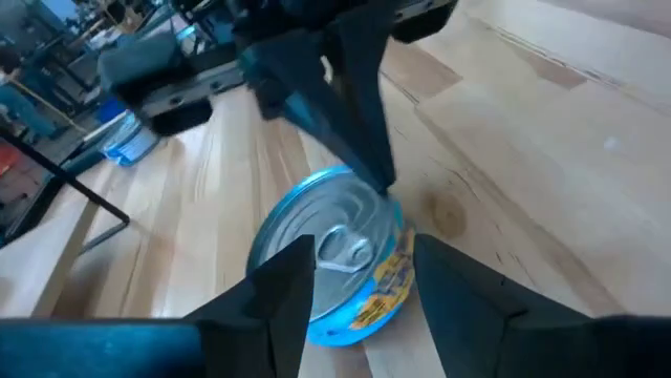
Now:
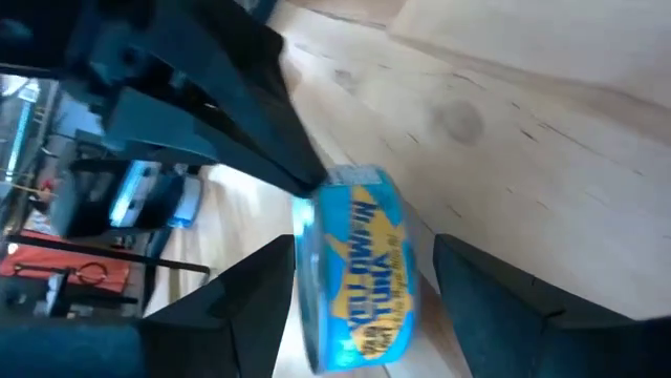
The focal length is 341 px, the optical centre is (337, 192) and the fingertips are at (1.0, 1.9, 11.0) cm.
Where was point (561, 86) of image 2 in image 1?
[539, 232]
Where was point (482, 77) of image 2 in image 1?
[479, 188]
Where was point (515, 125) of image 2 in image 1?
[491, 243]
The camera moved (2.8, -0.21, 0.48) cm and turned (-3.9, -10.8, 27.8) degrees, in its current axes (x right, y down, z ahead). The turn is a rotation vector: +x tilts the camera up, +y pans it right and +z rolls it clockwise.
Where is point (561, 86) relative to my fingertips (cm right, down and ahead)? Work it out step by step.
In image 1: (539, 232)
Lens distortion: small
Corrected for the turn = (539, 232) rotated by (3.9, 10.8, -27.8) degrees = (625, 83)
Parallax in x = 625 - 561 = 64 px
Pixels from centre = 625 - 337 = 288 px
Depth = (focal length × move right - pixels from centre × move ahead) / parallax = (341 × 2.8 - 288 × 0.48) / 64 = (954.8 - 138.24) / 64 = 816.56 / 64 = 12.8 cm
Right of the camera = (x - centre x) × depth / focal length = (561 - 337) × 12.8 / 341 = 8.4 cm
Down from the camera = (y - centre y) × depth / focal length = (86 - 192) × 12.8 / 341 = -4.0 cm
From the fingertips = (right, down, depth) - fingertips = (8.4, -4.0, 12.8) - (1.0, 1.9, 11.0) = (7.4, -5.9, 1.8) cm
If I closed now, would that point be between the fingertips? no
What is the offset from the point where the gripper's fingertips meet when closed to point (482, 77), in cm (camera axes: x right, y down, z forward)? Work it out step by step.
In image 1: (479, 188)
Lens distortion: small
Corrected for the turn = (479, 188) rotated by (3.9, 10.8, -27.8) degrees = (534, 74)
Parallax in x = 534 - 482 = 52 px
Pixels from centre = 534 - 337 = 197 px
Depth = (focal length × move right - pixels from centre × move ahead) / parallax = (341 × 2.8 - 197 × 0.48) / 52 = (954.8 - 94.56) / 52 = 860.24 / 52 = 16.5 cm
Right of the camera = (x - centre x) × depth / focal length = (482 - 337) × 16.5 / 341 = 7.0 cm
Down from the camera = (y - centre y) × depth / focal length = (77 - 192) × 16.5 / 341 = -5.6 cm
From the fingertips = (right, down, depth) - fingertips = (7.0, -5.6, 16.5) - (1.0, 1.9, 11.0) = (6.0, -7.5, 5.5) cm
If I closed now, would that point be between the fingertips? no
